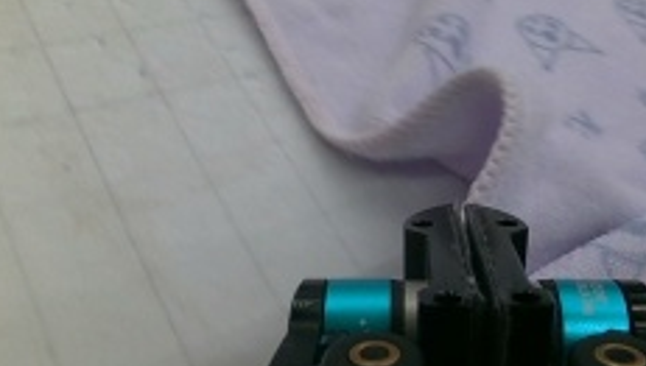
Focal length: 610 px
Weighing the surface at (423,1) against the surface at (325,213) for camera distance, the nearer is the surface at (325,213).
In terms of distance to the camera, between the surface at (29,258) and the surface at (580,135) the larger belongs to the surface at (580,135).
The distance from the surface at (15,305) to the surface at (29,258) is 0.4 in.
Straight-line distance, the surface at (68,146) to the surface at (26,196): 0.6 in.
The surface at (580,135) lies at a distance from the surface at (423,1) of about 2.7 in.
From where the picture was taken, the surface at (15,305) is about 4.6 in away.
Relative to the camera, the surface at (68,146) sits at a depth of 5.5 in.
